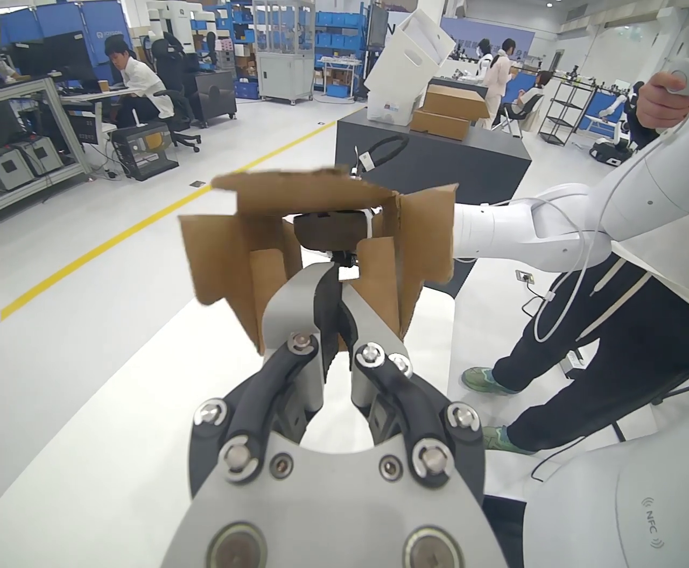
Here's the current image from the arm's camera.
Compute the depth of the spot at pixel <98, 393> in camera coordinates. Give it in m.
0.44
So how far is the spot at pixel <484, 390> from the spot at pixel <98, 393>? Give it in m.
1.40
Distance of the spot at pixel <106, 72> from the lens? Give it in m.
3.45
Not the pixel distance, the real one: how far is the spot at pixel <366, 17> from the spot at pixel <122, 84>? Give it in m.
5.83
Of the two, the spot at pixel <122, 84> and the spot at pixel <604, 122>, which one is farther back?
spot at pixel <604, 122>
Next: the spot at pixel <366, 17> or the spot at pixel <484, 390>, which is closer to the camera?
spot at pixel <484, 390>
